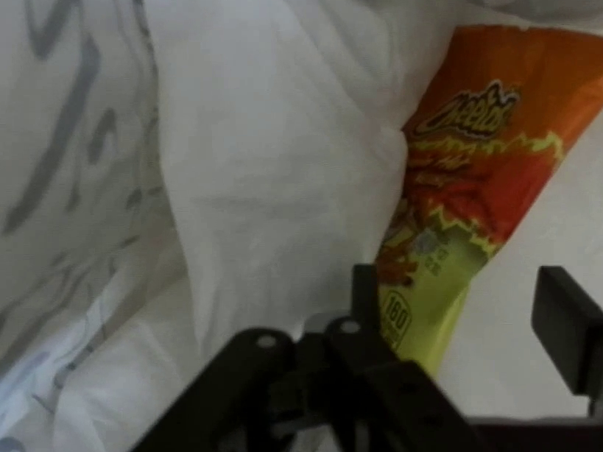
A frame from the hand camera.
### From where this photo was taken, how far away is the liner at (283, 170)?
5.6 inches

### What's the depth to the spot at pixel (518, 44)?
6.9 inches

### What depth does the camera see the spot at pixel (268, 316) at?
5.8 inches

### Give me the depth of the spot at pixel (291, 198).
5.7 inches

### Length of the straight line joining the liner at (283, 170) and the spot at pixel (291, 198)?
0.3 inches

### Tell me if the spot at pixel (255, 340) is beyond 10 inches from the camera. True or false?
false

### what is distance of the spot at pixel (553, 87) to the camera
6.1 inches

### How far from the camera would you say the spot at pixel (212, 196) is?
5.2 inches

